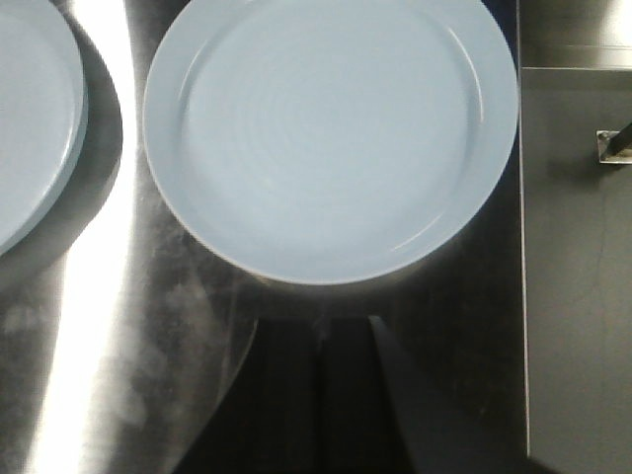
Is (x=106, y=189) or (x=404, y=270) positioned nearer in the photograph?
(x=404, y=270)

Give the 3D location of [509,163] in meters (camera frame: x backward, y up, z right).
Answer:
(-0.250, 0.030, 0.098)

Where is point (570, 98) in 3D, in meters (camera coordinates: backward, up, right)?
(-1.002, 0.250, 0.517)

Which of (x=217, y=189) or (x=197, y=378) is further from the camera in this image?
(x=217, y=189)

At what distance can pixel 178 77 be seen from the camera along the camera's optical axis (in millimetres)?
267

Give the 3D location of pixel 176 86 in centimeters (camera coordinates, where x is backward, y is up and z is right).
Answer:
(-26.6, 7.3, -7.5)

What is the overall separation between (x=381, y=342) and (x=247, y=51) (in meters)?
0.22

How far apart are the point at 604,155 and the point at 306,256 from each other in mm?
988

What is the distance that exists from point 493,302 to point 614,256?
908 millimetres

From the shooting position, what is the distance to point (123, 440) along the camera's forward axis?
228 millimetres

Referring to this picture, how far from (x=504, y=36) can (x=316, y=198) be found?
5.35 inches

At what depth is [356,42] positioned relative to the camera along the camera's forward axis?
27.4cm

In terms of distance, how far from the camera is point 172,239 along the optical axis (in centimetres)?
25.3

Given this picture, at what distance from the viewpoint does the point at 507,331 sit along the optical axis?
0.741 feet

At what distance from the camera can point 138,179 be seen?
0.26 m

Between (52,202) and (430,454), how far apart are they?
25.5 centimetres

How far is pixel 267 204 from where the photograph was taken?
252mm

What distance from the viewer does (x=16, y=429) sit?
0.23 m

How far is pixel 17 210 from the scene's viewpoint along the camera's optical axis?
10.20 inches

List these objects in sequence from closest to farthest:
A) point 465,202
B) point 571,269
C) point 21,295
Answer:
point 465,202, point 21,295, point 571,269

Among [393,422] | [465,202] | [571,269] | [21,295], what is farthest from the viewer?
[571,269]

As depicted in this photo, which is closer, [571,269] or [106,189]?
[106,189]

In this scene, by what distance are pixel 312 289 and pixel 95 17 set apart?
21.2cm
